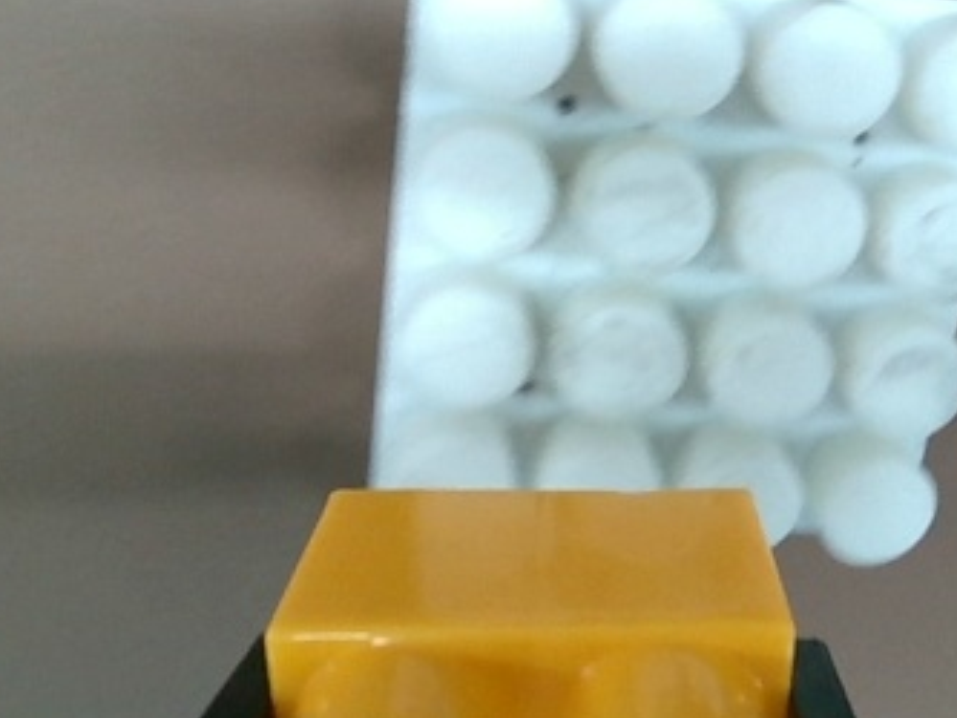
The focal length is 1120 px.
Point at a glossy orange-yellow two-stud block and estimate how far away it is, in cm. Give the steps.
Location: (510, 667)
Opposite edges: (277, 715), (783, 715)
Span in the image = 783 - 277 = 506 px
Physical span ≈ 5.8 cm
Depth = focal length × physical span / span in the image = 1120 × 5.8 / 506 = 12.8 cm
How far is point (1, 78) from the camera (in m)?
0.213
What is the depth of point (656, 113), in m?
0.214
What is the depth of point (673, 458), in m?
0.250
